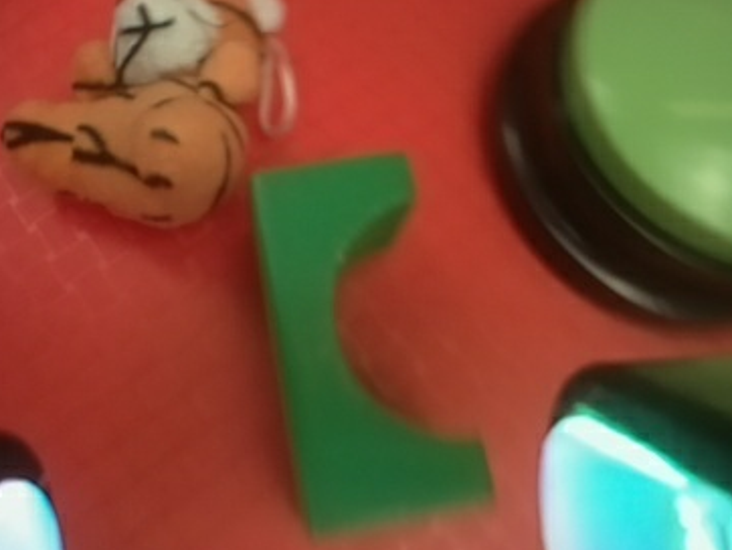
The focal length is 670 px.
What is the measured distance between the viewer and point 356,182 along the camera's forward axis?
4.53 inches

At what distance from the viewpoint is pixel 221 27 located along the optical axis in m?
0.12

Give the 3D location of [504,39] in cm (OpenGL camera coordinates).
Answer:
(3.4, 5.7, -16.2)

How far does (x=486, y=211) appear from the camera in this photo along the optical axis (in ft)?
0.49

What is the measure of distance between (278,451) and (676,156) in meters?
0.09

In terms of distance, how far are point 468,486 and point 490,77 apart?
9.8 centimetres

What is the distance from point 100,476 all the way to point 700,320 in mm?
123

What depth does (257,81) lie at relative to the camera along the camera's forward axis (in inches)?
4.65

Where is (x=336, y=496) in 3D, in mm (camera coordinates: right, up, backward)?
(-4, -32, -99)

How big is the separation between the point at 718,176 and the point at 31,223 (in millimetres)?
133

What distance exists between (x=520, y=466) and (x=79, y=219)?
0.335 ft

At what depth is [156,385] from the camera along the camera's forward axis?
0.419 feet

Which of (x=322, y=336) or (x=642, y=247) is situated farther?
(x=642, y=247)

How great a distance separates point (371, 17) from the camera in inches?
6.24

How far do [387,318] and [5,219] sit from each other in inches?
3.21

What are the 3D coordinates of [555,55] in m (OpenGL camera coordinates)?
(0.040, 0.046, -0.139)

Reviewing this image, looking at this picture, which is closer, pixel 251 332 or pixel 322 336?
pixel 322 336

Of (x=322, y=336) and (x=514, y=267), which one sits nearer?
(x=322, y=336)

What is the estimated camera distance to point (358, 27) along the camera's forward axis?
6.19 inches

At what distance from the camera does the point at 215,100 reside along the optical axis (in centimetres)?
11.3

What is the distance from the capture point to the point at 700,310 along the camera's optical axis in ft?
0.45
